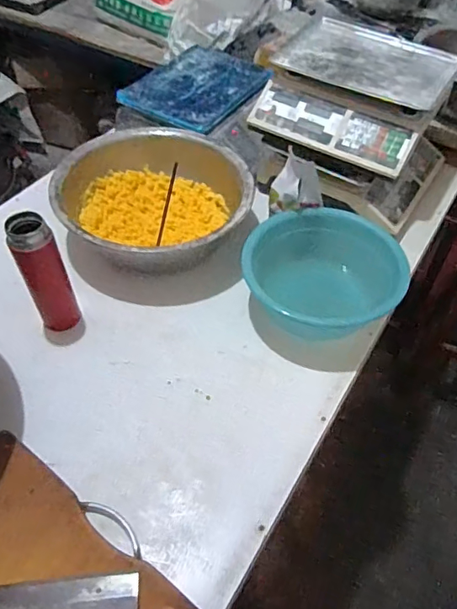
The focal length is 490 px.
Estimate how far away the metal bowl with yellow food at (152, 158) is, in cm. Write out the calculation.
Edges: (48, 199), (253, 199)
Actual span ≈ 38.8 cm
Apparent span = 253 − 48 = 205 px
Depth = focal length × actual span / apparent span = 490 × 38.8 / 205 = 92.7 cm
